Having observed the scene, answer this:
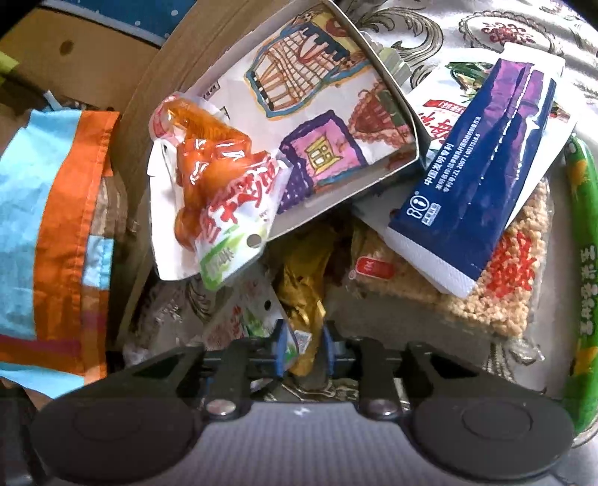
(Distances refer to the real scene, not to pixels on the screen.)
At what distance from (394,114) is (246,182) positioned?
8.1cm

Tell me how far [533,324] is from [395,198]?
0.307 ft

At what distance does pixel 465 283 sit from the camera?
88 millimetres

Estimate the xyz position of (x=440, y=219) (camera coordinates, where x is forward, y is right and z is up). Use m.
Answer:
(0.099, 0.055, 0.016)

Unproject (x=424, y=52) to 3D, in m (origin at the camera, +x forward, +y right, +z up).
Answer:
(0.152, 0.093, 0.158)

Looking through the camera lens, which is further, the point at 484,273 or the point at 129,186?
the point at 129,186

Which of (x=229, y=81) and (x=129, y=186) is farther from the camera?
(x=129, y=186)

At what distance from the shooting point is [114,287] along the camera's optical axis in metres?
0.274

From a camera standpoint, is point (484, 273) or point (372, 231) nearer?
point (484, 273)

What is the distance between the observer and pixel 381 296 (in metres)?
0.153

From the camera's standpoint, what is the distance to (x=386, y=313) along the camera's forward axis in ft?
0.487

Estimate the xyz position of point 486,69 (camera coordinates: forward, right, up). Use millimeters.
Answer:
(113, 116, 120)

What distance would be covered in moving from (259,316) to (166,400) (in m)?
0.161

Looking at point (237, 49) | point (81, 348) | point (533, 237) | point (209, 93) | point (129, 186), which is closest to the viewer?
point (533, 237)

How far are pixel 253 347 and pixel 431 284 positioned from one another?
0.079 meters

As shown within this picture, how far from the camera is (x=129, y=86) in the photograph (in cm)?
21.9

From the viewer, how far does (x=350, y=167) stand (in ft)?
0.400

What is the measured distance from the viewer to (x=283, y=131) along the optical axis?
0.151 m

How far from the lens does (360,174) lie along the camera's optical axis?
11.8 cm

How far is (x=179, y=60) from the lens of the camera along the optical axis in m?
0.219

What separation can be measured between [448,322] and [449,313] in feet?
0.035

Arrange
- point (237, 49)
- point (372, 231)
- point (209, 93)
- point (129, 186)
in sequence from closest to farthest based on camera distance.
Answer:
point (372, 231) < point (237, 49) < point (209, 93) < point (129, 186)

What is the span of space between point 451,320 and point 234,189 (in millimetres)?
124
